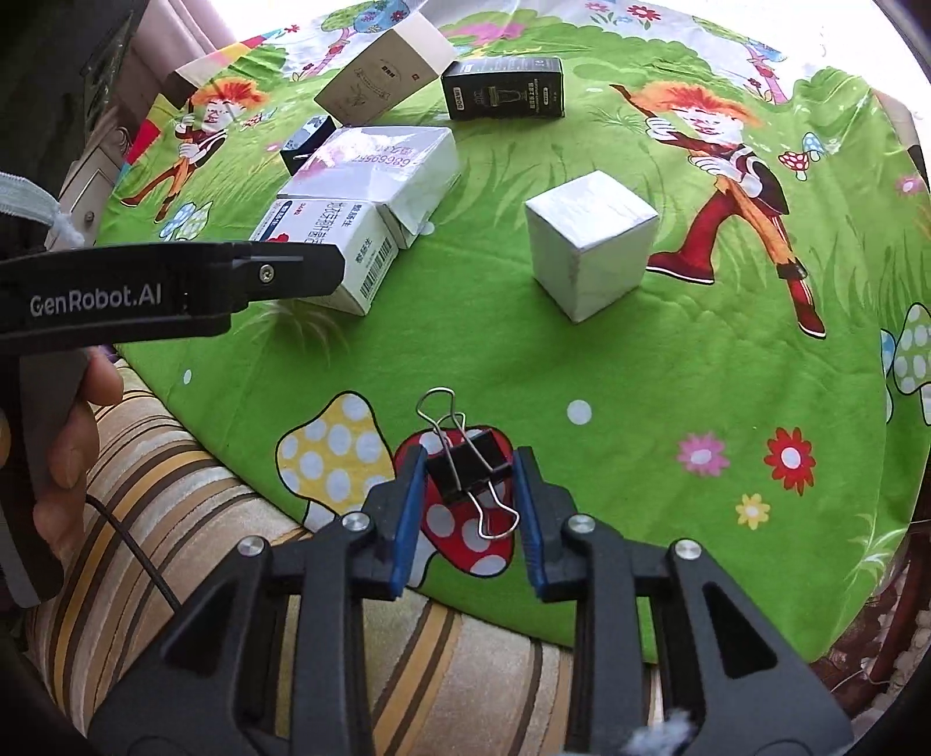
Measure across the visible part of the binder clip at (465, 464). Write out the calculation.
Physical span ≈ 2.7 cm
Endpoints: (435, 483), (498, 445)
Span in the image = √((498 − 435)² + (483 − 445)²) = 74 px
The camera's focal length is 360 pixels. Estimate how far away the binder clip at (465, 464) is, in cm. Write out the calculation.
Depth = focal length × physical span ÷ span in the image = 360 × 2.7 ÷ 74 = 13.1 cm
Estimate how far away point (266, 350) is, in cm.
17.1
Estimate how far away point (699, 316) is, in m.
0.139
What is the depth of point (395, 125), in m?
0.234
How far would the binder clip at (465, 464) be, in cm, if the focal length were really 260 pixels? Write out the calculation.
Depth = focal length × physical span ÷ span in the image = 260 × 2.7 ÷ 74 = 9.5 cm
